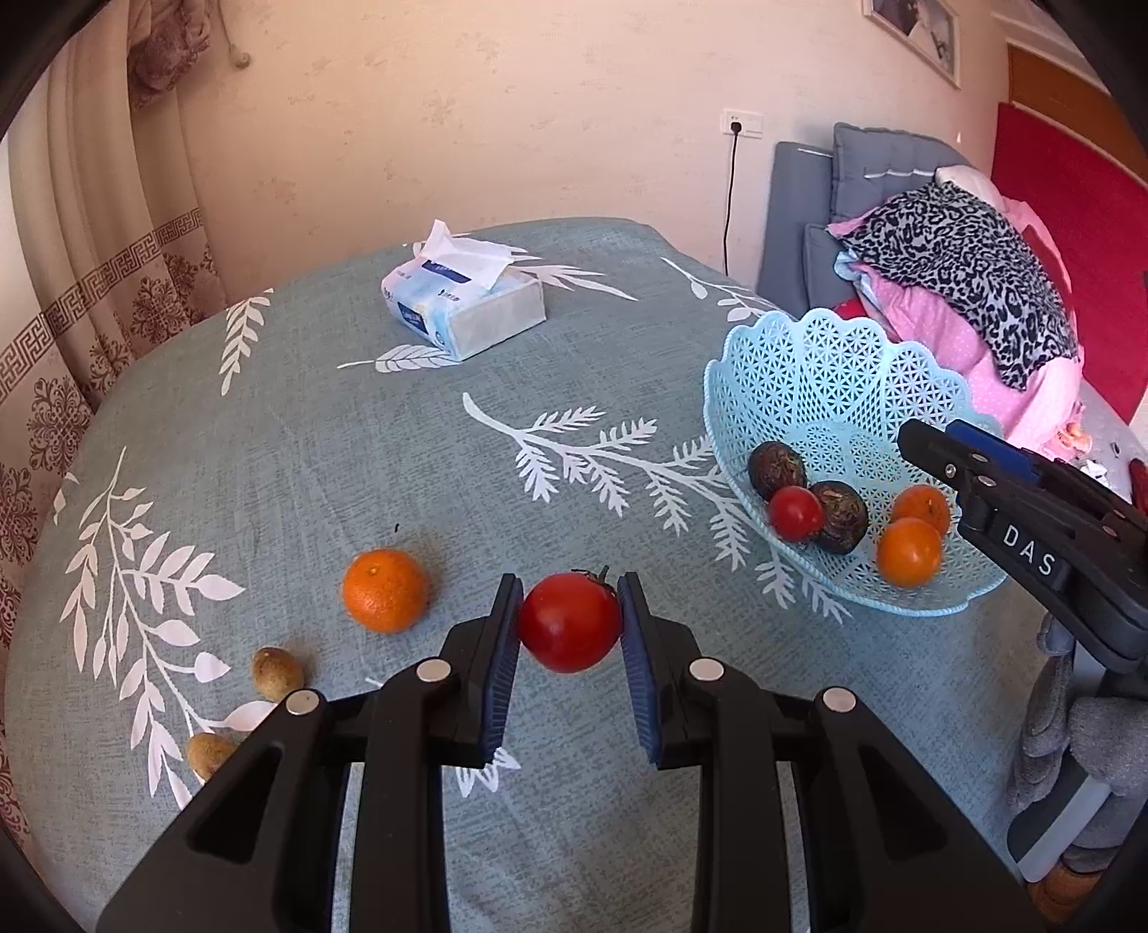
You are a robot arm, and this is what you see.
Question: Would pushing the small orange at (384, 584) away from the red tomato at (572, 616) send it rightward in this image?
(A) yes
(B) no
Answer: B

Question: Hit the small orange at (384, 584) sideways toward the farthest side edge of the frame. Which way is that, left or right?
(A) right
(B) left
Answer: A

Question: If the small orange at (384, 584) and the red tomato at (572, 616) were slid sideways until both sat on one line of sight from the camera, which would be hidden behind the other, the red tomato at (572, 616) or the small orange at (384, 584)?
(A) the small orange
(B) the red tomato
Answer: A

